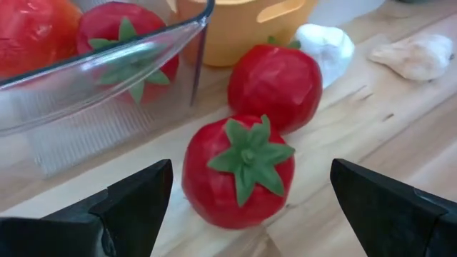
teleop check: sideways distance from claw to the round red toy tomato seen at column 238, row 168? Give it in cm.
From here, 0.6 cm to the left.
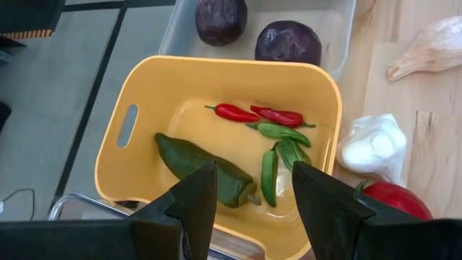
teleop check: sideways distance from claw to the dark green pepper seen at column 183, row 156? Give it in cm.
From here, 6.4 cm to the left.
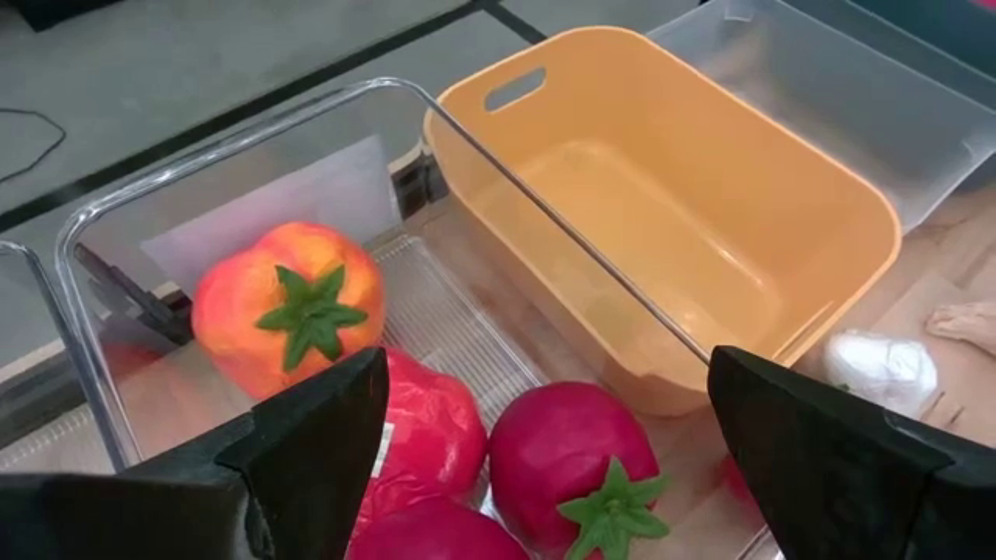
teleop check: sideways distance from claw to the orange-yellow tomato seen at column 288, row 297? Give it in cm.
From here, 9.7 cm to the left.
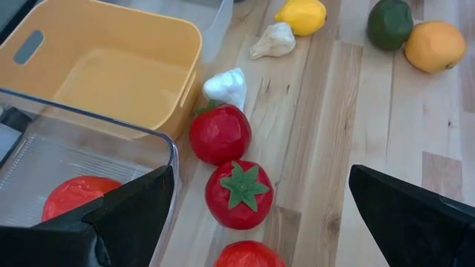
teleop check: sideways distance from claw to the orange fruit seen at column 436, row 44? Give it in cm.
From here, 24.2 cm to the right.
